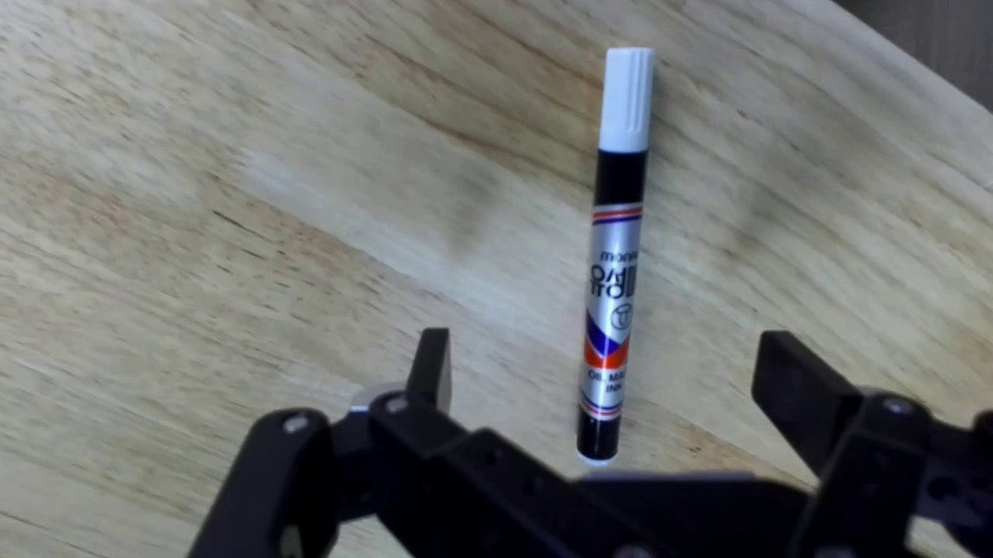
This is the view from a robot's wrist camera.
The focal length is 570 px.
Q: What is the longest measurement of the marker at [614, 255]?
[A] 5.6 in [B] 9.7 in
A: A
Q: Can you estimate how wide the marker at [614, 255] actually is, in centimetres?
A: 1.5 cm
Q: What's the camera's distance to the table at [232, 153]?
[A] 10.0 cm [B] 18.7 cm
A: B
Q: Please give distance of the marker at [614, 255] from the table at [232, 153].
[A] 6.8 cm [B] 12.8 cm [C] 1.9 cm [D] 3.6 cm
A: B
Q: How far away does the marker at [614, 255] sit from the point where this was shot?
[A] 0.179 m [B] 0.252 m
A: A
